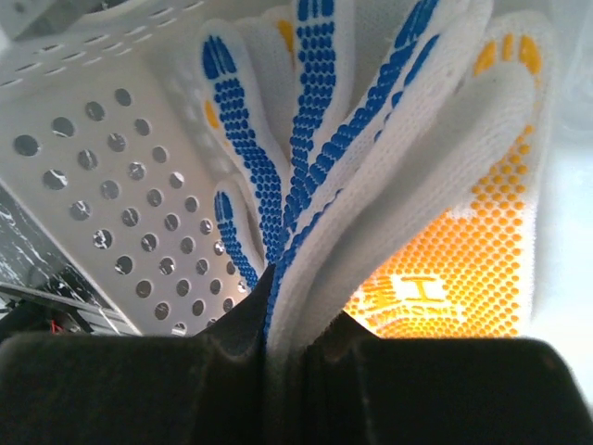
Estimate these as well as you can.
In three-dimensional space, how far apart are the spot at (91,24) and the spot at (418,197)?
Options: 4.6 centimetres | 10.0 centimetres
10.0 centimetres
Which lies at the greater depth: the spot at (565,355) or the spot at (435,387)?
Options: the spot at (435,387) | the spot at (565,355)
the spot at (565,355)
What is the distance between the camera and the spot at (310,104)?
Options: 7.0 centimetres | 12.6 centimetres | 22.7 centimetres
12.6 centimetres
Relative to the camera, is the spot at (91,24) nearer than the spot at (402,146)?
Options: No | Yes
No
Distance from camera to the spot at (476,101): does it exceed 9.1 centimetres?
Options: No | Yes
No
